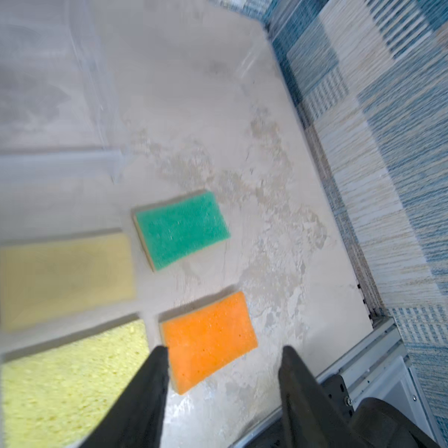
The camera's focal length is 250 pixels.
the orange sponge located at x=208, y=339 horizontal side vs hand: left
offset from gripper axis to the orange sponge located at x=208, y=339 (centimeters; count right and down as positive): -2.3, 17.6
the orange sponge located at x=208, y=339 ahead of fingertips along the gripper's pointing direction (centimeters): 14.9
